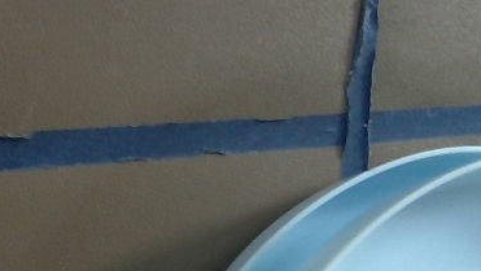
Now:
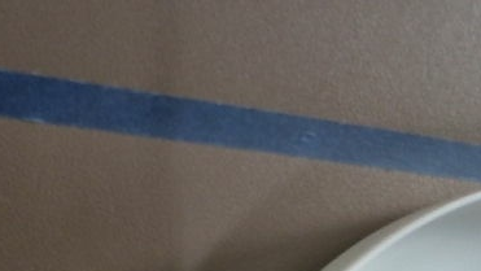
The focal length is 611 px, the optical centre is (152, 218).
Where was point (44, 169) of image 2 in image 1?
out of view
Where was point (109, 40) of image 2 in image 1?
out of view
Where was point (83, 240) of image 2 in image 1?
out of view
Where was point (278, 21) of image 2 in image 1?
out of view
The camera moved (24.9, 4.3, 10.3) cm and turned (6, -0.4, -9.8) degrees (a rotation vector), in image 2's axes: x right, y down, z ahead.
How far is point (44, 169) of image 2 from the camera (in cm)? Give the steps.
Same point in image 1: out of view, so can't triangulate
Depth ≈ 13.6 cm
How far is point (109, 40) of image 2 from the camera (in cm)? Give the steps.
Same point in image 1: out of view, so can't triangulate
Depth ≈ 13.5 cm
